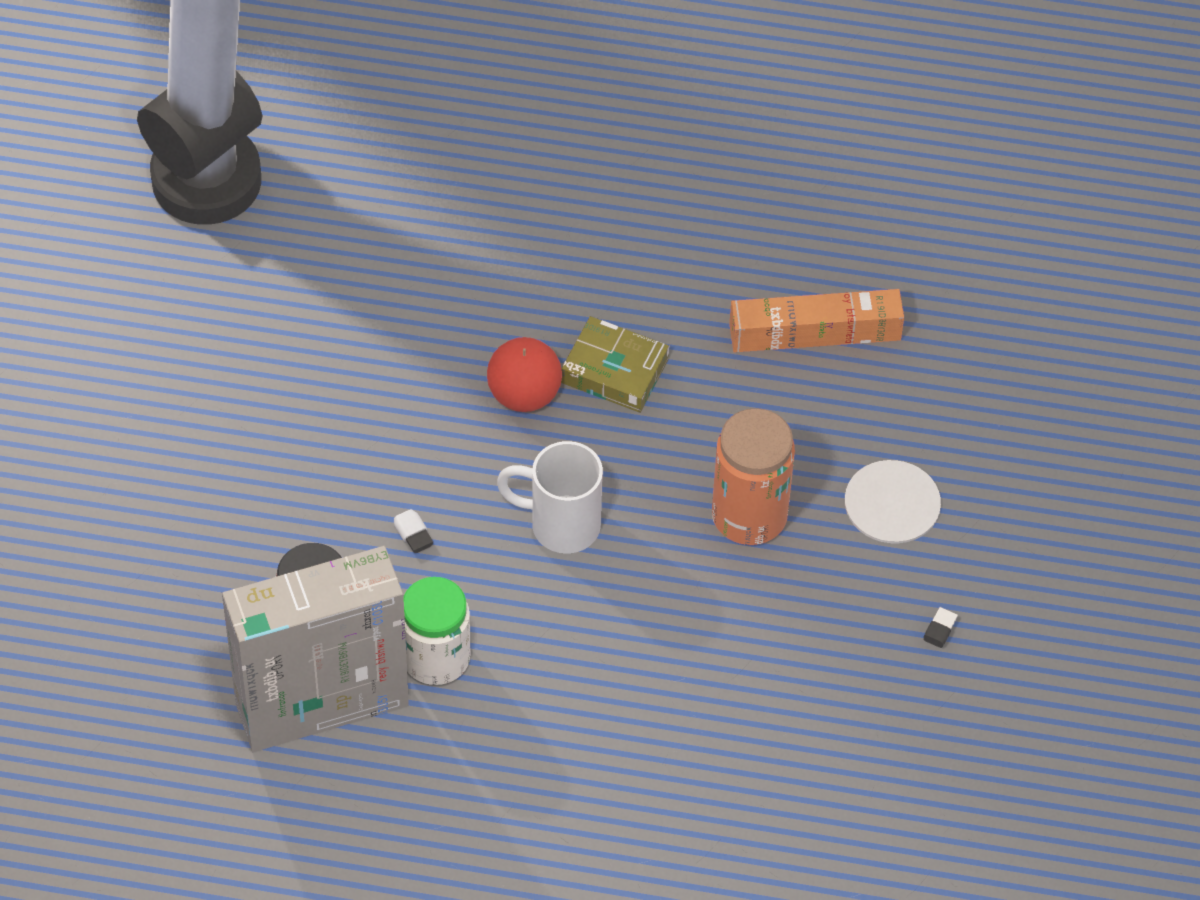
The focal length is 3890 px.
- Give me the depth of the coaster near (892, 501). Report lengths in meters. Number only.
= 3.92
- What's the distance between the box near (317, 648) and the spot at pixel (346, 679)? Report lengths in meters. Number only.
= 0.08
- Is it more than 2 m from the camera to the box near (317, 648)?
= Yes.
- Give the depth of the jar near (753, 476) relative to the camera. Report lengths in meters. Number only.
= 3.79
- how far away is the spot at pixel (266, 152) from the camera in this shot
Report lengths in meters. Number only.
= 4.15
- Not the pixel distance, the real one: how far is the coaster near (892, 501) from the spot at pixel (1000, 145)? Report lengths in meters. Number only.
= 0.47
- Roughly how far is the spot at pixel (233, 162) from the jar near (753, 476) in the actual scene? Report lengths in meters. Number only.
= 0.69
